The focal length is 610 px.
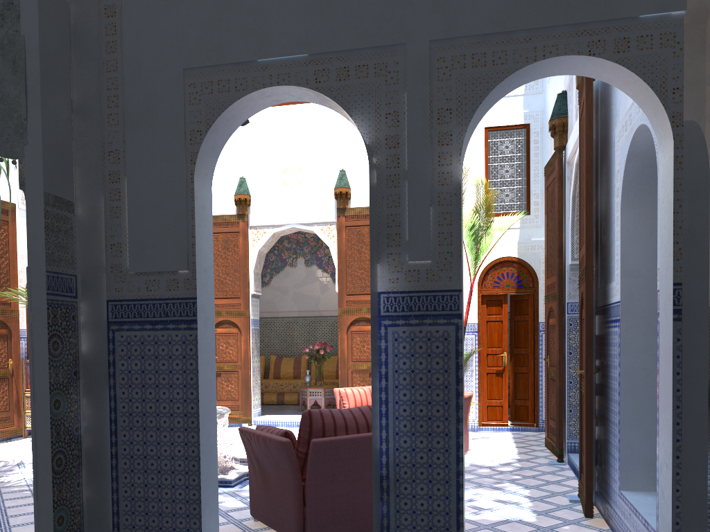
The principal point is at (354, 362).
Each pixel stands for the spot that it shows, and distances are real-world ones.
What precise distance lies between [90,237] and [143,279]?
1.00 ft

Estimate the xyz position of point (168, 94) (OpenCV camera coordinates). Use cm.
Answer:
(-73, -105, 238)

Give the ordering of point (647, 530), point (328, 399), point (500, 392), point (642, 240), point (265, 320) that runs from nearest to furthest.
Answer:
point (647, 530) → point (642, 240) → point (500, 392) → point (328, 399) → point (265, 320)

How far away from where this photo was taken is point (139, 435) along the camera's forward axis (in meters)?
2.46

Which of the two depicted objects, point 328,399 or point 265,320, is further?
point 265,320

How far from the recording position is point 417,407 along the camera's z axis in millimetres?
2224

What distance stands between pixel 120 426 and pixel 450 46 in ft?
6.31

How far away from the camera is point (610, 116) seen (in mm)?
3192

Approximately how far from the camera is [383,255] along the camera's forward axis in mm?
2230

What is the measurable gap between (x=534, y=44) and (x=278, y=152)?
5.40 meters

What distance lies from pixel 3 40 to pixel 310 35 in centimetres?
111

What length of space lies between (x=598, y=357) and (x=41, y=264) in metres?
2.91

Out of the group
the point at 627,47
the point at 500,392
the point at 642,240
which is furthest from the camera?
the point at 500,392

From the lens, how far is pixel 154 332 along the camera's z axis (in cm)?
243

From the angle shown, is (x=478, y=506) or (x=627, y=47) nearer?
(x=627, y=47)

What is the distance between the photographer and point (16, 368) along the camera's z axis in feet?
21.3

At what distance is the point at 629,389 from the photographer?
2.96 meters

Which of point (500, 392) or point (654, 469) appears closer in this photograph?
point (654, 469)

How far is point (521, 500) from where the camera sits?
3.82 meters

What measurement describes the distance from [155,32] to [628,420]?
8.88ft

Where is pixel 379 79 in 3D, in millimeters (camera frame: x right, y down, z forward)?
(90, -1029, 2210)

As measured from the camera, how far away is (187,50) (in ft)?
7.72

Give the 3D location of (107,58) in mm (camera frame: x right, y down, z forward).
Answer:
(-993, -1216, 2433)
